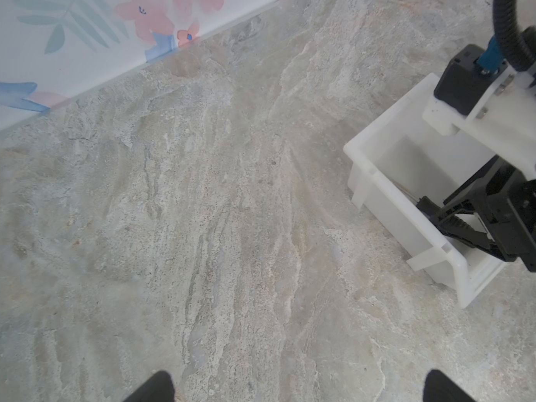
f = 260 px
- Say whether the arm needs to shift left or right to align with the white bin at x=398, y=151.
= right
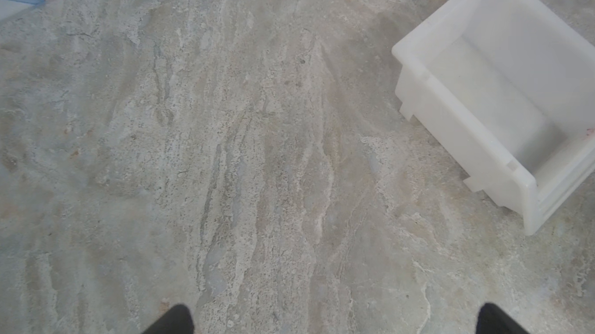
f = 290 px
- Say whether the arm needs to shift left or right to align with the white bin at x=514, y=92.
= right
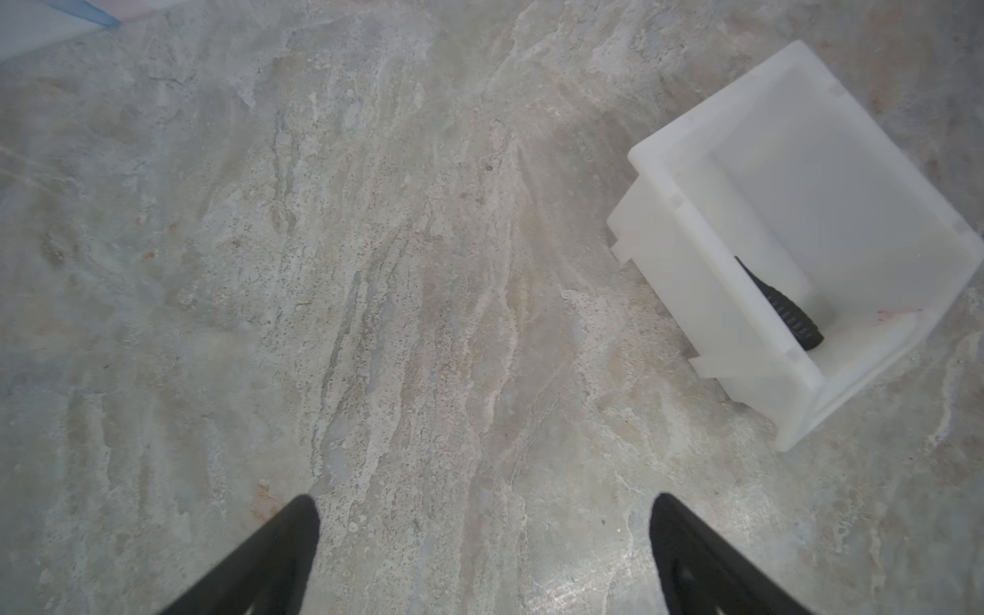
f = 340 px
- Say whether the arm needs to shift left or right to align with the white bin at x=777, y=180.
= right
